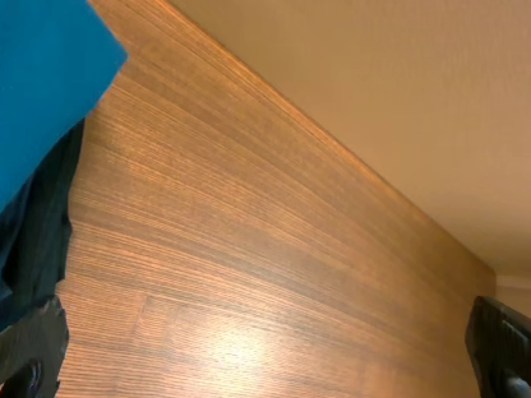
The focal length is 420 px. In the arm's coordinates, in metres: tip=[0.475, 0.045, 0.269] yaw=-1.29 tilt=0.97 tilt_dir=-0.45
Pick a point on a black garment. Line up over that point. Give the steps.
Black garment: pixel (35, 264)
Where the gripper would land: (11, 274)
Gap right in the image: about 0.013 m
Gap up in the image: about 0.007 m
Image right, in the arm's axes = (cos(yaw), sin(yaw)) = (cos(-1.29), sin(-1.29)) = (0.277, -0.961)
Image up, in the arm's axes = (-sin(yaw), cos(yaw)) = (0.961, 0.277)
Move = gap right * image right + gap up * image up = 0.013 * (0.277, -0.961) + 0.007 * (0.961, 0.277) = (0.010, -0.011) m
Goal = tip + move = (0.475, 0.045) + (0.010, -0.011) = (0.485, 0.034) m
Distance to move = sqrt(0.010^2 + (-0.011)^2) = 0.015 m
Lined up to begin with (within 0.02 m)? 0.015 < 0.02, so yes
